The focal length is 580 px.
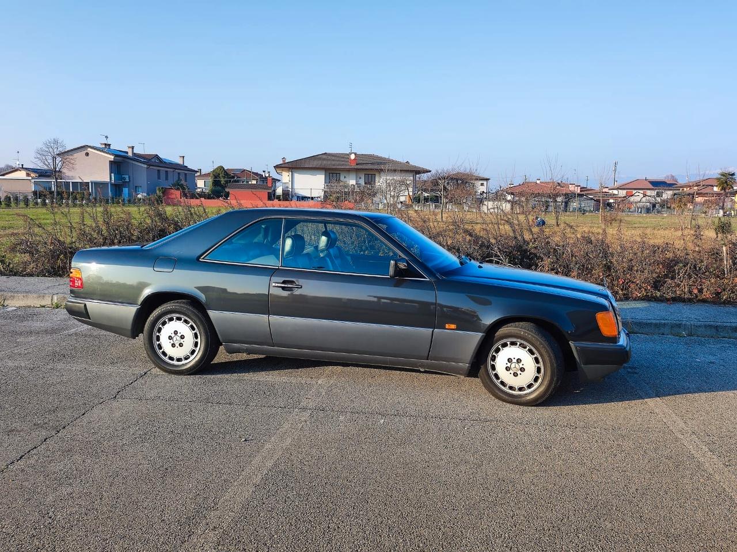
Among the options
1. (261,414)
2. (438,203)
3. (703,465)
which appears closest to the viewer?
(703,465)

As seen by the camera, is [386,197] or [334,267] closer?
[334,267]

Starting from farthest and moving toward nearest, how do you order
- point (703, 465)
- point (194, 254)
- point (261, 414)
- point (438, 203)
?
point (438, 203)
point (194, 254)
point (261, 414)
point (703, 465)

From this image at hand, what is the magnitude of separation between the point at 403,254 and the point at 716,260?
6844 millimetres

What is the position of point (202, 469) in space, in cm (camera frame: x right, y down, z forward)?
(-102, 118, 354)

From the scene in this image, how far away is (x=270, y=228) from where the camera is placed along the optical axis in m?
5.25

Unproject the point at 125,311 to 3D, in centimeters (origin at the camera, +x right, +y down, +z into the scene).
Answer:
(-223, 33, 533)

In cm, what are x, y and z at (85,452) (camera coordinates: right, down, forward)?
(-182, 114, 373)

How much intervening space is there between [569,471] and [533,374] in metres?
1.12

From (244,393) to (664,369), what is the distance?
4147mm

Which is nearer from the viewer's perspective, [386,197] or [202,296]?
[202,296]

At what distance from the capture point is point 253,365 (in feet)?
18.5

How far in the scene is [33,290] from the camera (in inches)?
354

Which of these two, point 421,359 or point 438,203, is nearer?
point 421,359

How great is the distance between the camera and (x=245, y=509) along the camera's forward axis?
312cm

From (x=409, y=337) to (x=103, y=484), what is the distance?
2448 mm

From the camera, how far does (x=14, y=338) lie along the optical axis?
6578 mm

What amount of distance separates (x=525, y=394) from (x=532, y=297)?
79 centimetres

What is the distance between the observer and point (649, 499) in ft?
10.9

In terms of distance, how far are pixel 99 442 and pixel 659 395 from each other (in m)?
4.53

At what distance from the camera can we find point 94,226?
37.9ft

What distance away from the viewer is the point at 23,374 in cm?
528

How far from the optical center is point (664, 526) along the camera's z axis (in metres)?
3.04
